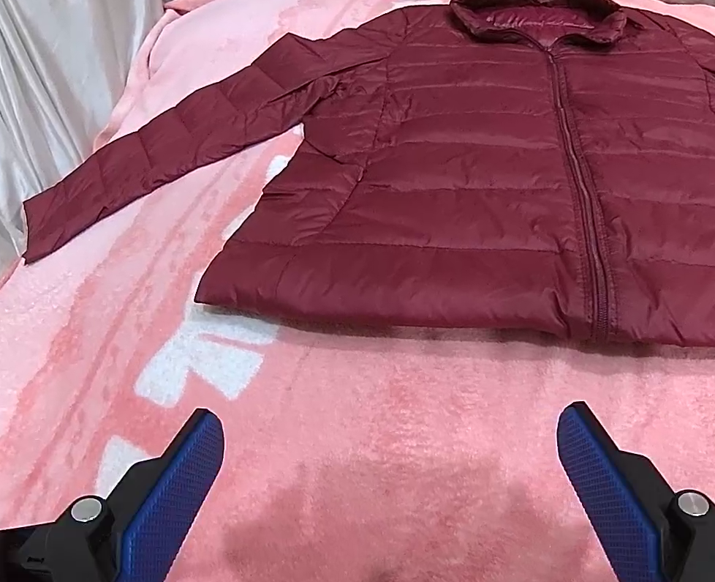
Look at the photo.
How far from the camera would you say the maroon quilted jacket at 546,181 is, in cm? About 29.3 cm
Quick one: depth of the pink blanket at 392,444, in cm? About 22.6 cm
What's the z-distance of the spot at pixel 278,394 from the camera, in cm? About 26.0 cm
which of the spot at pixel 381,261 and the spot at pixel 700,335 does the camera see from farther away The spot at pixel 381,261
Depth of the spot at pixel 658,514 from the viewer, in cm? About 6.2 cm
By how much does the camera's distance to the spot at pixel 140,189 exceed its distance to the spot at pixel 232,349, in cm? About 15.6 cm
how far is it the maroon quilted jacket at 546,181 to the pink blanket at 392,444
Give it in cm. About 20.6 cm
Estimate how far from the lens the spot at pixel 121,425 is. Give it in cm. About 26.9 cm
